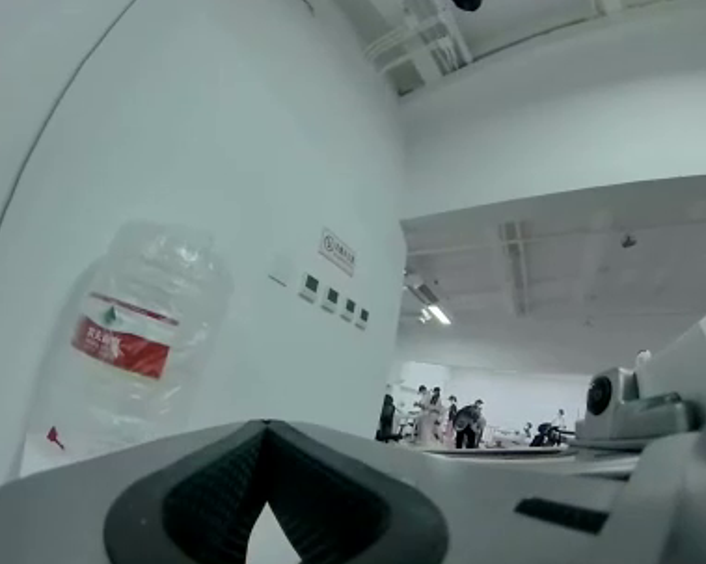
the surface at (105, 419) z-depth: 0.3 m
depth reading for the surface at (215, 82): 0.7 m
closest to lens, the surface at (470, 203) or the surface at (49, 309): the surface at (49, 309)
distance from camera to the surface at (509, 285): 5.1 m
